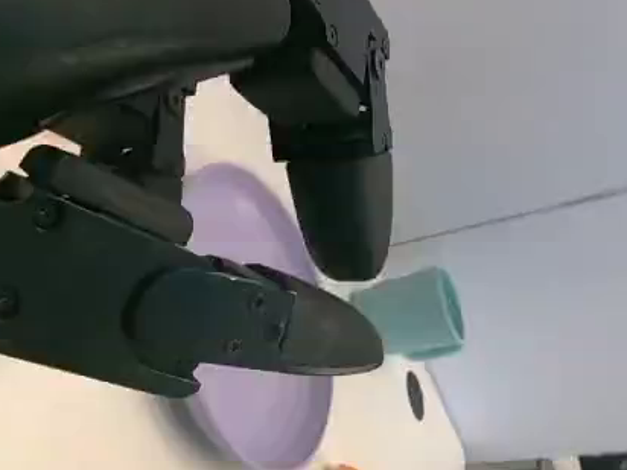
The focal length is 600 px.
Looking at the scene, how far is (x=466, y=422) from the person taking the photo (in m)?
0.83

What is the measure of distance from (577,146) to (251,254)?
1.148ft

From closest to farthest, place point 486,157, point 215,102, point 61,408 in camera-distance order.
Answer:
1. point 61,408
2. point 215,102
3. point 486,157

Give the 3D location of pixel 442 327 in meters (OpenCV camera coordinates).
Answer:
(0.120, 0.087, 0.574)

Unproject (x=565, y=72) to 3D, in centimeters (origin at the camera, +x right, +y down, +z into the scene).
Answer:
(23.1, -15.0, 54.6)

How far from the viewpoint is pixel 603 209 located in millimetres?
616

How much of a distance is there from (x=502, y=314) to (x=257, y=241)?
39.1 centimetres

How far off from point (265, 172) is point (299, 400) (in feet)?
0.63

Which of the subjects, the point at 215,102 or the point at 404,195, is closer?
the point at 215,102

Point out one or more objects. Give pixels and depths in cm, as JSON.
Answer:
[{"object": "plate", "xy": [260, 428], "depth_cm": 39.8}]

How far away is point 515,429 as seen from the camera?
815 millimetres

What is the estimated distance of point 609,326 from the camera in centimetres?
69.1

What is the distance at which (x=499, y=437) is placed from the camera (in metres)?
0.83

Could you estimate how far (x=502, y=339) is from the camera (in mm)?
743

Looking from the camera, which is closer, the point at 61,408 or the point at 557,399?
the point at 61,408

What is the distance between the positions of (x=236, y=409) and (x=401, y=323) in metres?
0.25

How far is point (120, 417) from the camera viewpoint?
0.29 metres

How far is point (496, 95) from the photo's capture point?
1.888ft
